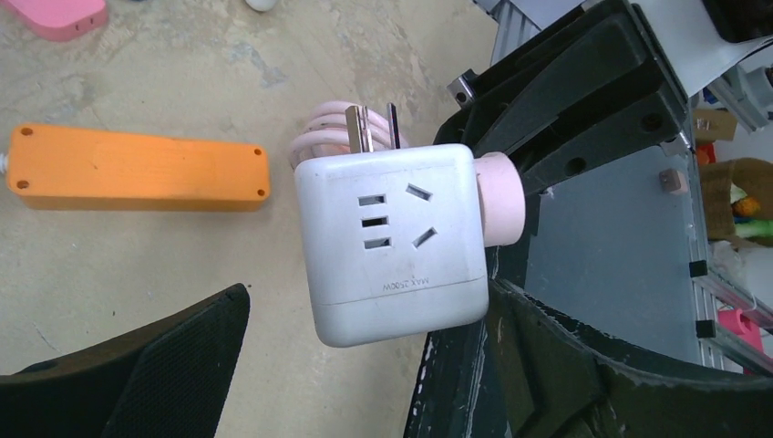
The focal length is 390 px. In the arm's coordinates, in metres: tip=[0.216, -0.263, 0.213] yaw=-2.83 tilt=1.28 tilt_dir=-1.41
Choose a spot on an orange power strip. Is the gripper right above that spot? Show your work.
Orange power strip: pixel (78, 169)
Spot straight below the gripper: (371, 286)
Gap right in the image ≈ -0.139 m
Gap up in the image ≈ 0.095 m
Image right, in the arm's axes = (cos(yaw), sin(yaw)) = (cos(-2.83), sin(-2.83)) = (-0.952, -0.307)
Image up, in the arm's axes = (-sin(yaw), cos(yaw)) = (0.307, -0.952)
Move = gap right × image right + gap up × image up = -0.139 × (-0.952, -0.307) + 0.095 × (0.307, -0.952) = (0.161, -0.048) m
Goal = tip + move = (0.216, -0.263) + (0.161, -0.048) = (0.377, -0.311) m
Distance to move = √(0.161² + (-0.048)²) = 0.168 m
Lined up (within 0.02 m)? 0.168 ≥ 0.02, so no
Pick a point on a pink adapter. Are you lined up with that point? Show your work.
Pink adapter: pixel (52, 27)
Spot straight below the gripper: (371, 286)
Gap right in the image ≈ -0.186 m
Gap up in the image ≈ 0.208 m
Image right, in the arm's axes = (cos(yaw), sin(yaw)) = (cos(-2.83), sin(-2.83)) = (-0.952, -0.307)
Image up, in the arm's axes = (-sin(yaw), cos(yaw)) = (0.307, -0.952)
Move = gap right × image right + gap up × image up = -0.186 × (-0.952, -0.307) + 0.208 × (0.307, -0.952) = (0.241, -0.141) m
Goal = tip + move = (0.216, -0.263) + (0.241, -0.141) = (0.457, -0.404) m
Distance to move = √(0.241² + (-0.141)²) = 0.279 m
Lined up (within 0.02 m)? 0.279 ≥ 0.02, so no
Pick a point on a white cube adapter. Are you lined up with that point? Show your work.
White cube adapter: pixel (390, 201)
Spot straight below the gripper: (371, 286)
Gap right in the image ≈ -0.013 m, ignoring height (the point only appears right of the landing spot because of the viewpoint)
Gap up in the image ≈ 0.014 m
Image right, in the arm's axes = (cos(yaw), sin(yaw)) = (cos(-2.83), sin(-2.83)) = (-0.952, -0.307)
Image up, in the arm's axes = (-sin(yaw), cos(yaw)) = (0.307, -0.952)
Move = gap right × image right + gap up × image up = -0.013 × (-0.952, -0.307) + 0.014 × (0.307, -0.952) = (0.017, -0.009) m
Goal = tip + move = (0.216, -0.263) + (0.017, -0.009) = (0.233, -0.272) m
Distance to move = √(0.017² + (-0.009)²) = 0.019 m
Lined up (within 0.02 m)? 0.019 < 0.02, so yes
